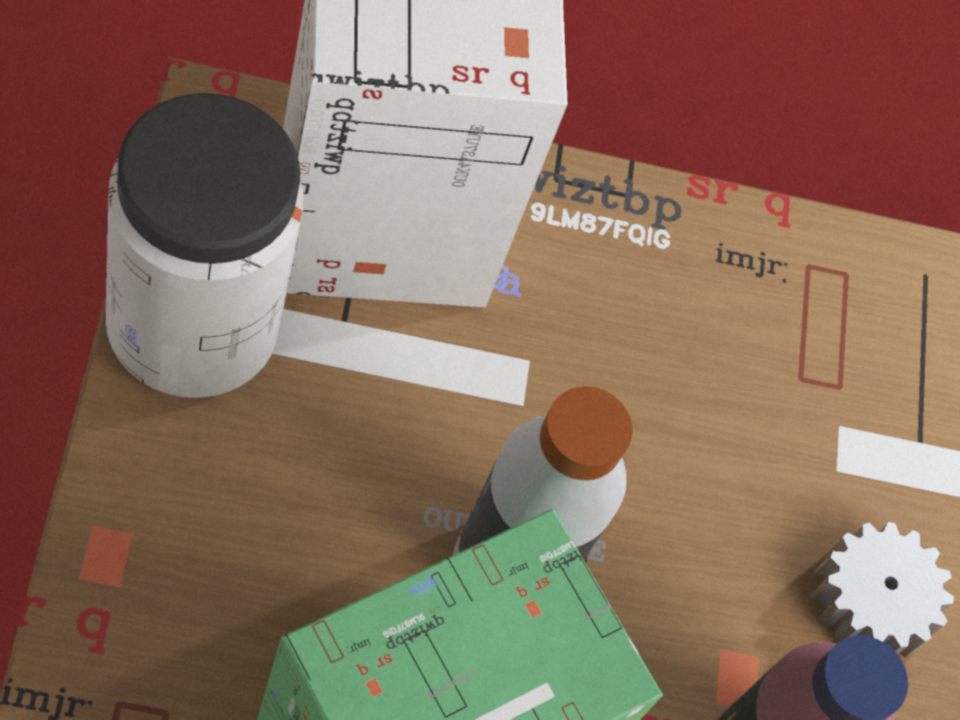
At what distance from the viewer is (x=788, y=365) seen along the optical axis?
84.8 centimetres

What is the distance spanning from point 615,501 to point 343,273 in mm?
178

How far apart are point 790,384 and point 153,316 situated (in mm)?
287

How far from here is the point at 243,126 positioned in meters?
0.701

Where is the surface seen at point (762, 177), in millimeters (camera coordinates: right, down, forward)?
(255, -165, 1731)

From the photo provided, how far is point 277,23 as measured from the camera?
1.708m

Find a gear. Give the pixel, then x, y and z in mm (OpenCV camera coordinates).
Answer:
[882,589], at (164, 94, 783)

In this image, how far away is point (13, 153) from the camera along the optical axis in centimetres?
160.2

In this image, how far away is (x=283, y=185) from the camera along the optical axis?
0.693 meters

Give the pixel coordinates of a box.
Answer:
(419, 142)

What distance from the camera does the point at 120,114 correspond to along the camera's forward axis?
64.46 inches

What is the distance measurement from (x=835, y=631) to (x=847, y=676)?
0.453 feet

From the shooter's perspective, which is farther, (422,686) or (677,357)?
(677,357)

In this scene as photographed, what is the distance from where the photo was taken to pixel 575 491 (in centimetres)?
67.0

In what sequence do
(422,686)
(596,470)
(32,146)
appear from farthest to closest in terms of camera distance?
(32,146) > (596,470) > (422,686)

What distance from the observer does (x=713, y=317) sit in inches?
33.53

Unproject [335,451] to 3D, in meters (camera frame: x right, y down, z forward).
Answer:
(-0.059, 0.038, 0.790)

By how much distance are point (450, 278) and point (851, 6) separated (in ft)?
3.726

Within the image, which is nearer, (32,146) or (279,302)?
(279,302)
